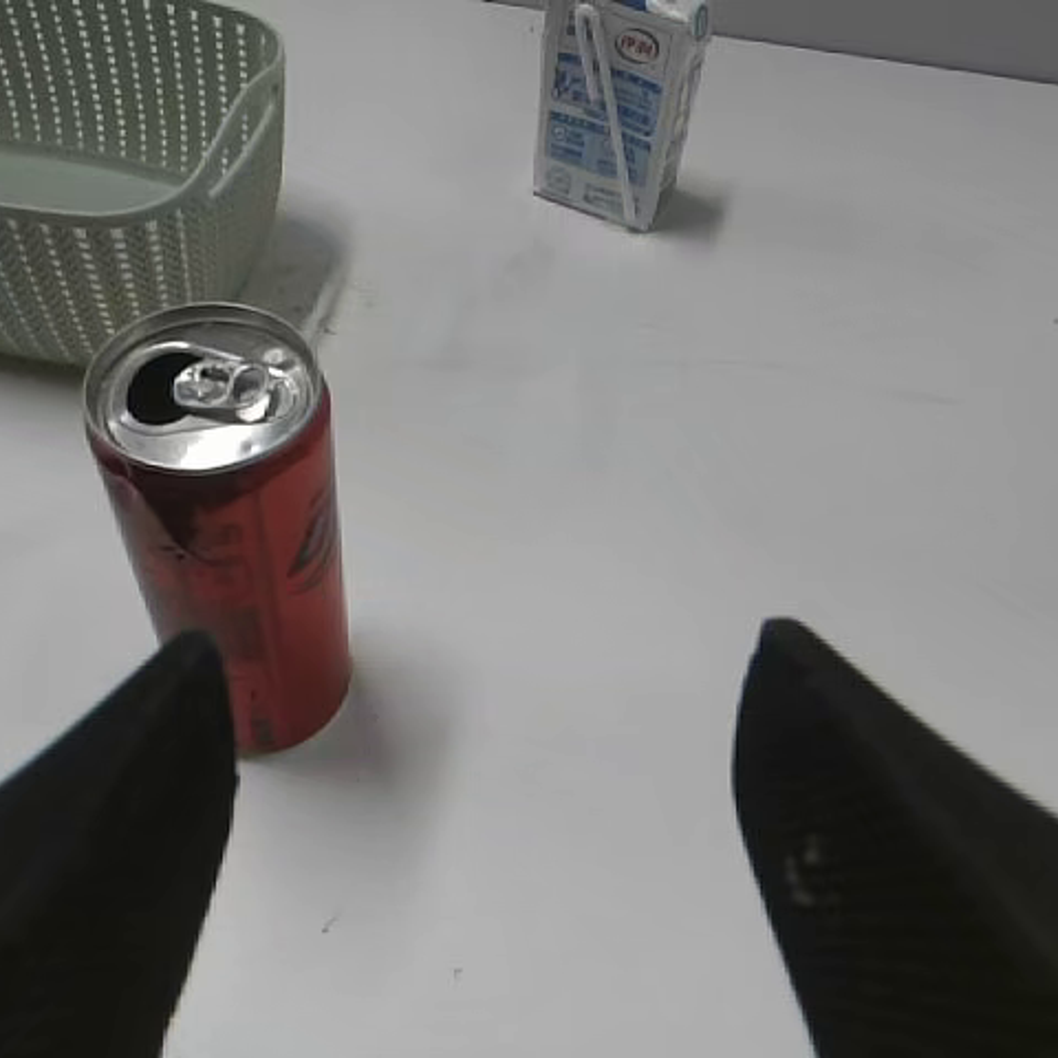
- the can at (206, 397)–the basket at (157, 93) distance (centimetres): 30.9
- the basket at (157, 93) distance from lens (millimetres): 494
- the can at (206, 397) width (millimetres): 51
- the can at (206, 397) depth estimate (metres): 0.244
